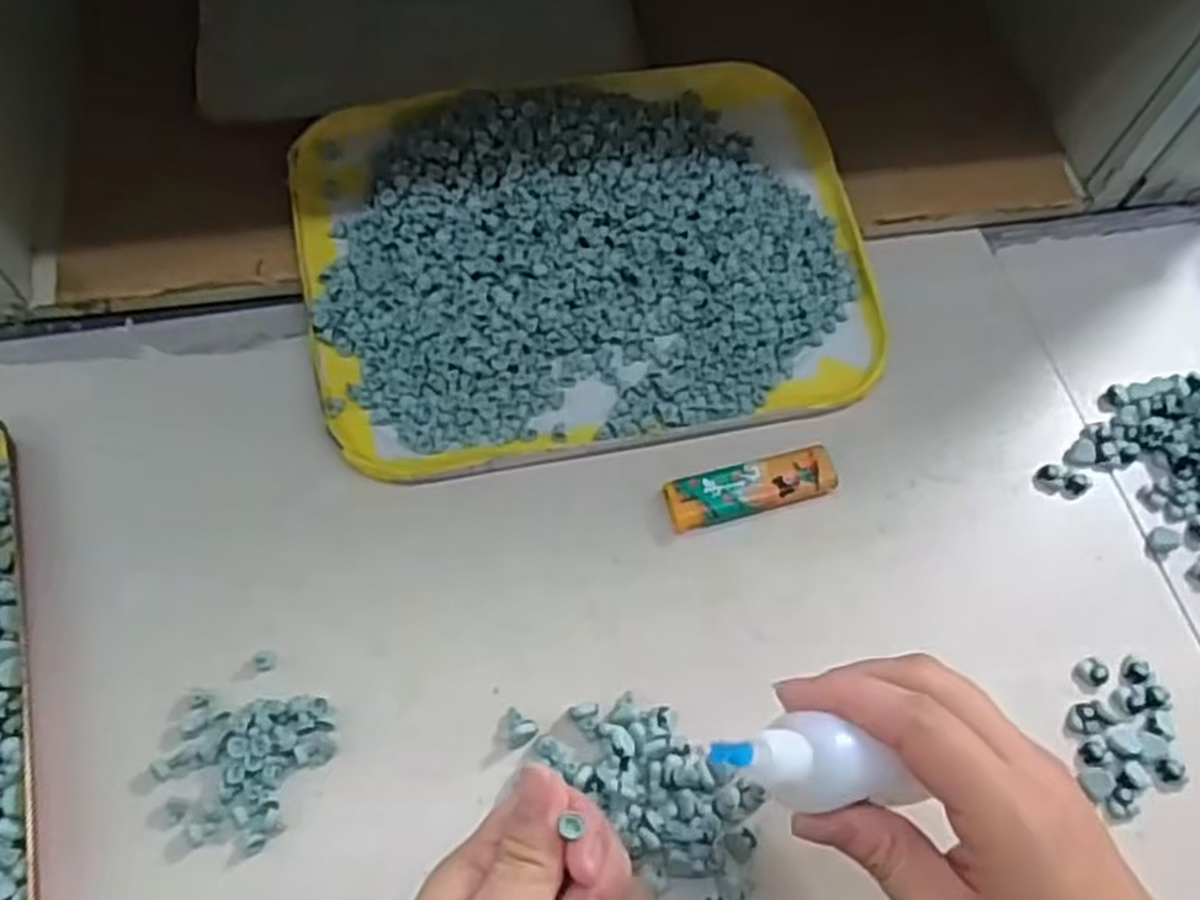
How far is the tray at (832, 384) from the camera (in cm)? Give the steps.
Edge pixels: (306, 339), (864, 245)
Actual span ≈ 28.1 cm
Span in the image = √((864 − 306)² + (339 − 245)²) = 566 px
Focal length ≈ 910 px
Depth = focal length × actual span ÷ span in the image = 910 × 28.1 ÷ 566 = 45.2 cm
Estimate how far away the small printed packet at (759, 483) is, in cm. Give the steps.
Edge pixels: (667, 510), (835, 468)
Actual span ≈ 7.9 cm
Span in the image = √((835 − 667)² + (510 − 468)²) = 173 px
Depth = focal length × actual span ÷ span in the image = 910 × 7.9 ÷ 173 = 41.6 cm
